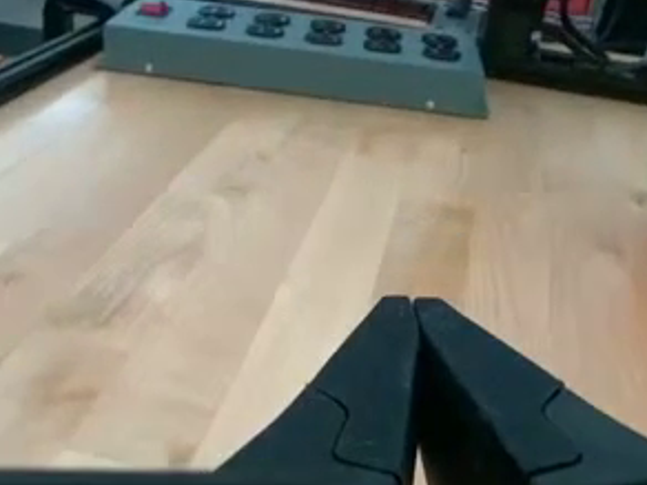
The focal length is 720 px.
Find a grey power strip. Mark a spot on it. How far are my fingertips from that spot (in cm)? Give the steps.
Where the fingertips would meet: pixel (417, 334), depth ≈ 11.0 cm
Grey power strip: pixel (342, 58), depth ≈ 60.9 cm
Ahead = object depth - fingertip depth = 60.9 - 11.0 = 49.9 cm
Right of the fingertips ≈ -1.8 cm
Down from the fingertips ≈ -14.6 cm
Distance = √(ahead² + right² + down²) = √(49.9² + (-1.8)² + (-14.6)²) = 52.0 cm
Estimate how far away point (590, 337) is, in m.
0.37
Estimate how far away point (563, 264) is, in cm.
43.0
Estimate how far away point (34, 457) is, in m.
0.26
